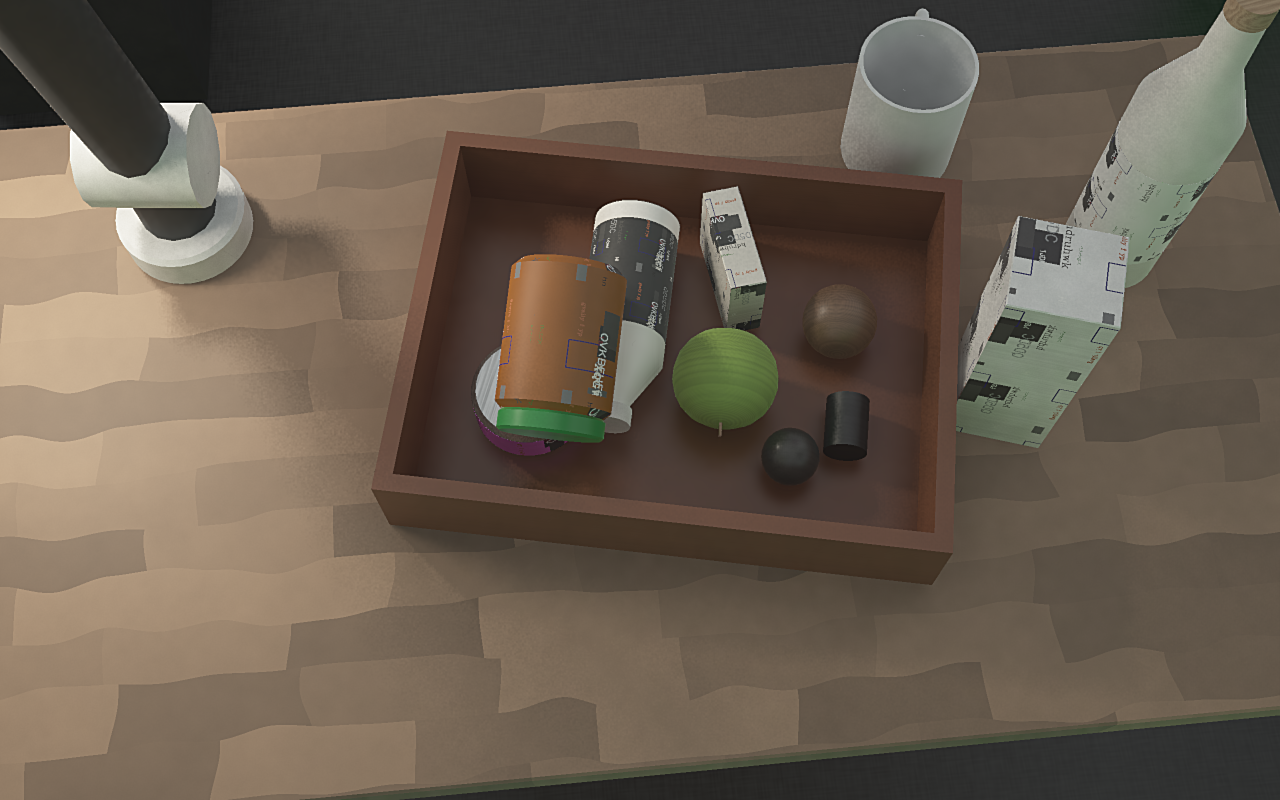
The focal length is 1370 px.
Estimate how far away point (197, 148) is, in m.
1.003
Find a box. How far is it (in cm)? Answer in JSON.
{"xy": [1039, 329], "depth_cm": 87.7}
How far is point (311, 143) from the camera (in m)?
1.151
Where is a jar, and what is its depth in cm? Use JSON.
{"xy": [560, 348], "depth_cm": 92.2}
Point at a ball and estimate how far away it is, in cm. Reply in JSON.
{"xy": [790, 456], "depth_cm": 98.5}
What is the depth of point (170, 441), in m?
1.040
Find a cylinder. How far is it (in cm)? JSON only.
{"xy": [846, 426], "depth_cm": 100.4}
